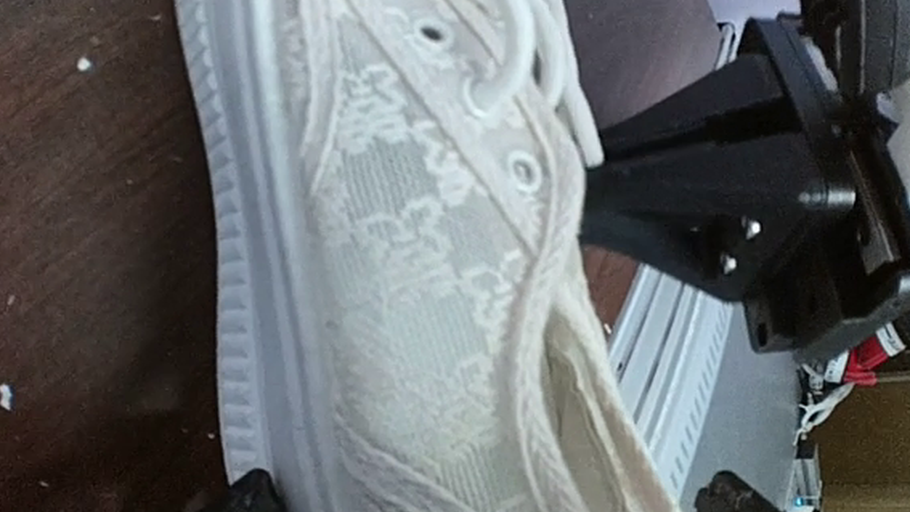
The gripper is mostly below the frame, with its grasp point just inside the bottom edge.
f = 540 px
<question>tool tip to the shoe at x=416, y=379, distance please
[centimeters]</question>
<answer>roughly 3.4 cm</answer>
